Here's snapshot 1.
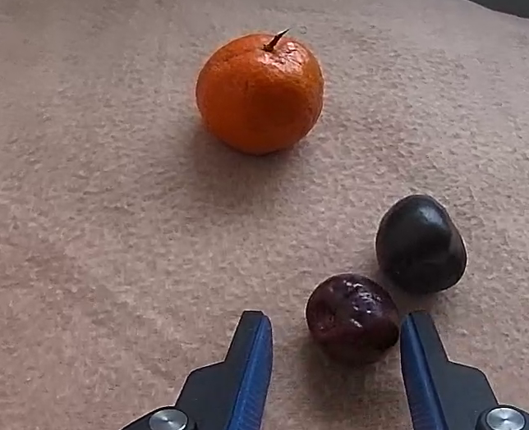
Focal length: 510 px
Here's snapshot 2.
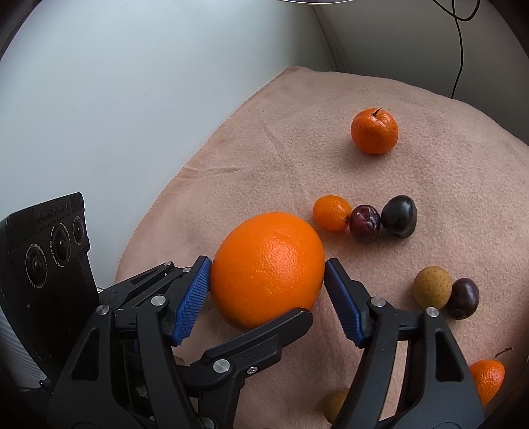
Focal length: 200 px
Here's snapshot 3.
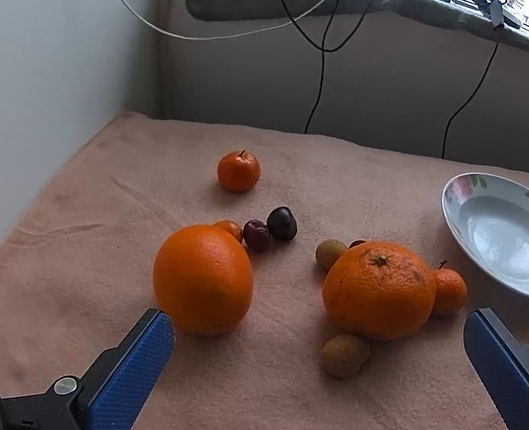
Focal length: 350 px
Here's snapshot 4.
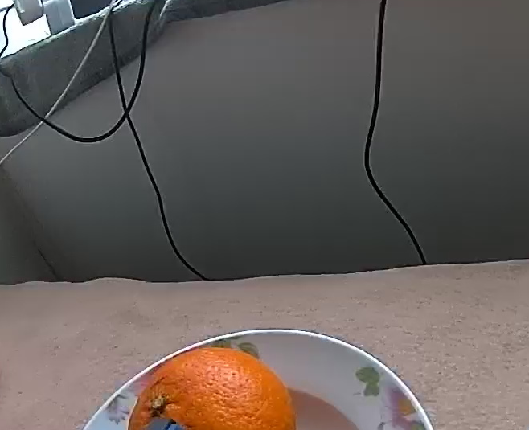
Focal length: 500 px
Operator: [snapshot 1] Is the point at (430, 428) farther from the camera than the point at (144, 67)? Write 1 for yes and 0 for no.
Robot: 0
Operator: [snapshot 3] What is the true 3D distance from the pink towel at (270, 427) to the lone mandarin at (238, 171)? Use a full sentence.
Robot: The direct distance between the pink towel at (270, 427) and the lone mandarin at (238, 171) works out to 21.7 cm.
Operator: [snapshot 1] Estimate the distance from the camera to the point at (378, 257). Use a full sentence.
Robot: Along the camera's viewing axis, the point at (378, 257) is 13.5 cm out.
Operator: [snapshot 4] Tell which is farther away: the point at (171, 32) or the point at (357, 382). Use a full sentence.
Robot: Seen from the camera, of the point at (171, 32) and the point at (357, 382) the further one is the point at (171, 32).
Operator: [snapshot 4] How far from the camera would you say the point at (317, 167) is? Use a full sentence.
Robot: The range from the camera to the point at (317, 167) is 42.6 cm.
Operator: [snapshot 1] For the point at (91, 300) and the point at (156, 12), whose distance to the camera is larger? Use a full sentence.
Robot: Of the point at (91, 300) and the point at (156, 12), the more distant from the viewpoint is the point at (156, 12).
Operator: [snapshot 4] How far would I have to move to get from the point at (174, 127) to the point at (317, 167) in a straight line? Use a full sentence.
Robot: The straight-line distance between the point at (174, 127) and the point at (317, 167) is 13.7 cm.
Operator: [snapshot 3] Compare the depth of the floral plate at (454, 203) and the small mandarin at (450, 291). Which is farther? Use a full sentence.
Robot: Between the floral plate at (454, 203) and the small mandarin at (450, 291), the one lying at greater depth is the floral plate.
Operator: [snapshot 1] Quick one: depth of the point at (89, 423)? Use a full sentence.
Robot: The point at (89, 423) is at a depth of 11.0 cm.
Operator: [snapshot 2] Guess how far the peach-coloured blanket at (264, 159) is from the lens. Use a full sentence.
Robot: The peach-coloured blanket at (264, 159) is at a depth of 20.3 cm.
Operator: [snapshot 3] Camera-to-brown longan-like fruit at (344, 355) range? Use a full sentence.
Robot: The scene depth at the brown longan-like fruit at (344, 355) is 18.7 cm.
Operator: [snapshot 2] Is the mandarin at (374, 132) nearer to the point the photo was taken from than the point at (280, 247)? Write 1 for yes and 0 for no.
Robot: 0
